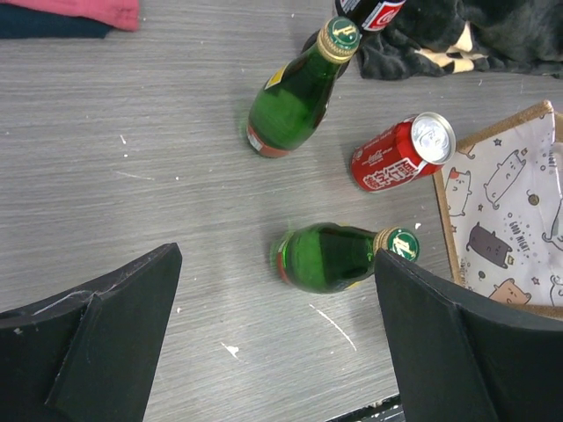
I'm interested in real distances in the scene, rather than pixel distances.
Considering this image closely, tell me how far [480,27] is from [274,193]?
1.225 ft

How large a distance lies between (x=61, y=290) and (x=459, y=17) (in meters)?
0.571

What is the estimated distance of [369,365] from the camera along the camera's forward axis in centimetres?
40.0

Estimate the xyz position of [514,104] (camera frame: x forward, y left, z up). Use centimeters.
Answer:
(55.5, -37.8, 17.7)

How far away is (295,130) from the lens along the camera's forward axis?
0.328m

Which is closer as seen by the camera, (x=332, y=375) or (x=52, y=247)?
(x=52, y=247)

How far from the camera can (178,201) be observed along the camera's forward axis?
0.363 metres

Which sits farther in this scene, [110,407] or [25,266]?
[25,266]

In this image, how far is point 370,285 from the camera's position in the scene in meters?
0.418

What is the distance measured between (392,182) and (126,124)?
0.964 feet

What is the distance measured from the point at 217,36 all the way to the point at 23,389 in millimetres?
425

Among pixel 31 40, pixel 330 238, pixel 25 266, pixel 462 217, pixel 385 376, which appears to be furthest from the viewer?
pixel 462 217

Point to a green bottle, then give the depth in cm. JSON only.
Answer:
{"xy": [330, 257], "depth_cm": 27.8}

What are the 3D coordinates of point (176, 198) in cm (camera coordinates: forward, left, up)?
(36.4, 11.1, 1.5)

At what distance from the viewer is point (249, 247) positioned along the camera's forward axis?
379mm

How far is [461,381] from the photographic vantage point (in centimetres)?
7.9

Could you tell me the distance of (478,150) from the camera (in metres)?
0.417

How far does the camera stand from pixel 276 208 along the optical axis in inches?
15.62
